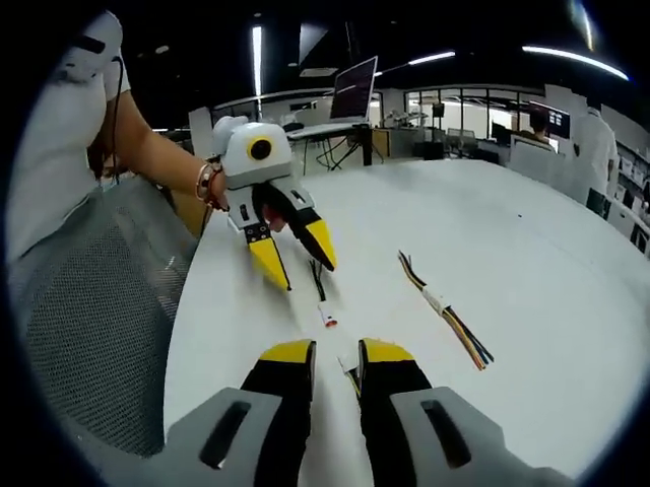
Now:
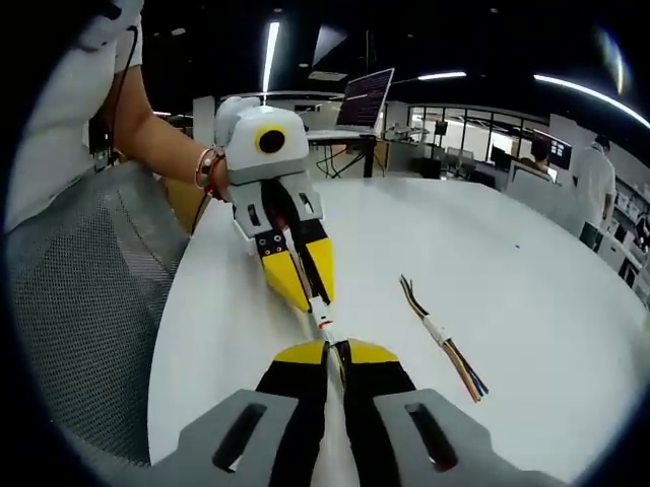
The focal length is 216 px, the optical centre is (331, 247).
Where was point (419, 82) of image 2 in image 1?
[411, 67]
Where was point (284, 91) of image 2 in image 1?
[278, 93]
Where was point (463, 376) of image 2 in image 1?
[465, 343]
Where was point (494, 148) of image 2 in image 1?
[493, 125]
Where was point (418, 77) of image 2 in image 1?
[409, 62]
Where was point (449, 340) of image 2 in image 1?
[448, 308]
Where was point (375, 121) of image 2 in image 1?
[366, 110]
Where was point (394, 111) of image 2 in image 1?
[390, 98]
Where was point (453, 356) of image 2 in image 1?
[453, 324]
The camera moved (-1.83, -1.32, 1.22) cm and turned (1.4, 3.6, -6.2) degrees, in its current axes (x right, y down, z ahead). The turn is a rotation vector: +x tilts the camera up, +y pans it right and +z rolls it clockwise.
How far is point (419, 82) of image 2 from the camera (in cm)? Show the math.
Match in image 1: (411, 67)
Lens distortion: too large to triangulate
Estimated depth ≈ 401.7 cm
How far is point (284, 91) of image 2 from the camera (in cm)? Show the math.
Match in image 1: (278, 93)
Lens distortion: too large to triangulate
Estimated depth ≈ 473.8 cm
